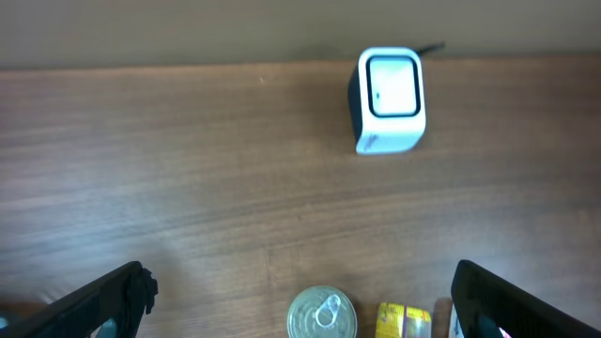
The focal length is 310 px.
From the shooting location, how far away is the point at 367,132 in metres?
0.39

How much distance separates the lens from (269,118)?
1.448 ft

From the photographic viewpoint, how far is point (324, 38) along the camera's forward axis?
45.7cm

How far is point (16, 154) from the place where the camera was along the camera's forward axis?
37.9cm

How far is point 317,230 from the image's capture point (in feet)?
1.29

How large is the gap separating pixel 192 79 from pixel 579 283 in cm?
61.6

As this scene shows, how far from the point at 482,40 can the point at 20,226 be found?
28.28 inches

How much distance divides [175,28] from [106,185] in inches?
8.80

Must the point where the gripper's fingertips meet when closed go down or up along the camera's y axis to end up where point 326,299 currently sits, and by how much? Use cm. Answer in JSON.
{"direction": "down", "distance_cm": 10.9}

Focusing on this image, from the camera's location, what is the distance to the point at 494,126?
19.28 inches

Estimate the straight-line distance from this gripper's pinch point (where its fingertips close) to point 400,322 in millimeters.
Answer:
274

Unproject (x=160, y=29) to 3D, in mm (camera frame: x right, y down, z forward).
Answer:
(-188, -187, 402)

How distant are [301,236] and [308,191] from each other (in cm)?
6.1

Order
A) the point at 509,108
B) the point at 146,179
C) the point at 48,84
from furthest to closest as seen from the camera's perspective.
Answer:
the point at 509,108, the point at 48,84, the point at 146,179

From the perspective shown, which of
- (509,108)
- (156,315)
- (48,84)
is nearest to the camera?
(156,315)

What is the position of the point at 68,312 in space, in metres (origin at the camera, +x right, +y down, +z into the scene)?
(-0.050, 0.031, 0.065)

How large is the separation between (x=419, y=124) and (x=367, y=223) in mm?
148

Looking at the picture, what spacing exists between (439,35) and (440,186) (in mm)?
248

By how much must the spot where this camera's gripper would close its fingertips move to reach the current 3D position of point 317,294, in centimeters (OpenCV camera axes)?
(2.0, 10.4, 24.0)

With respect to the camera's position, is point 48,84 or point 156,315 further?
point 48,84

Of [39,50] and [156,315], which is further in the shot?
[39,50]

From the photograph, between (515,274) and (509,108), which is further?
(509,108)

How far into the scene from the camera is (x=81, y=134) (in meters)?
0.40

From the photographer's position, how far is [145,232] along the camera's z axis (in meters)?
0.37

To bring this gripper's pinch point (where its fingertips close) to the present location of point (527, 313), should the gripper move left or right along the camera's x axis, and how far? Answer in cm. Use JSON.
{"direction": "right", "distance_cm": 4.9}

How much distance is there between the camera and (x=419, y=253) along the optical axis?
399 millimetres

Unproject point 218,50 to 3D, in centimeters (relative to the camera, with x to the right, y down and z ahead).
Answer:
(-12.2, -17.7, 44.9)
